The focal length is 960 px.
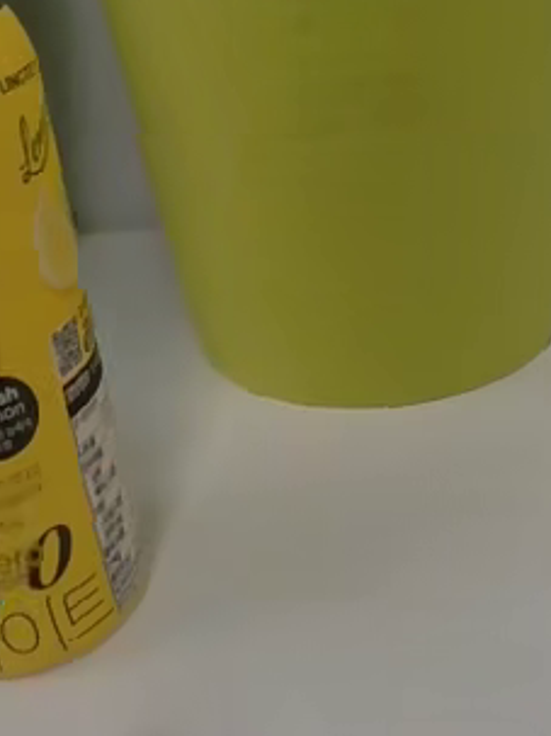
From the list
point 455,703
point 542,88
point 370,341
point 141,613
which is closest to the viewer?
point 455,703

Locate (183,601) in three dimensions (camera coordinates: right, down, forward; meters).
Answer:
(-0.025, 0.065, 0.278)

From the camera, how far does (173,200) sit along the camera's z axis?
34.8 centimetres

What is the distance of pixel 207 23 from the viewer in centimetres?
28.5

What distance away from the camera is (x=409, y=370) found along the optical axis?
13.50 inches

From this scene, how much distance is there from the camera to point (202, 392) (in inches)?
14.75

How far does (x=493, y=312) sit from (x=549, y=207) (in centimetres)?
4.4

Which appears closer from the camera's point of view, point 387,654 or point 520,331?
point 387,654

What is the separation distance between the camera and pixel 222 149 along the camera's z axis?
311 millimetres

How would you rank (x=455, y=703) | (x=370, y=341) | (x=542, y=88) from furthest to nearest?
1. (x=370, y=341)
2. (x=542, y=88)
3. (x=455, y=703)

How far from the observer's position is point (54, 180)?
0.719 feet

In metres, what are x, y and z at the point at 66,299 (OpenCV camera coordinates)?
(-0.048, -0.016, 0.225)

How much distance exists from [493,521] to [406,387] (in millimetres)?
71

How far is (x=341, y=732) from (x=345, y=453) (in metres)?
0.112

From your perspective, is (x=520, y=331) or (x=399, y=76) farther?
(x=520, y=331)

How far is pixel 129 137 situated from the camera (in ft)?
1.626

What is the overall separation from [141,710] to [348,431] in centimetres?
12.8

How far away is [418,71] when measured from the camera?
0.281 m

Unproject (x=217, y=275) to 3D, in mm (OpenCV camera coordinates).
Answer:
(-21, -34, 348)

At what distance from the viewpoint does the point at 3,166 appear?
0.200 meters

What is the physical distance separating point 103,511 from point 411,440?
0.121m

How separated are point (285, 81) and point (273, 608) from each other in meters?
0.155

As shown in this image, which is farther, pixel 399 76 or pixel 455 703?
pixel 399 76
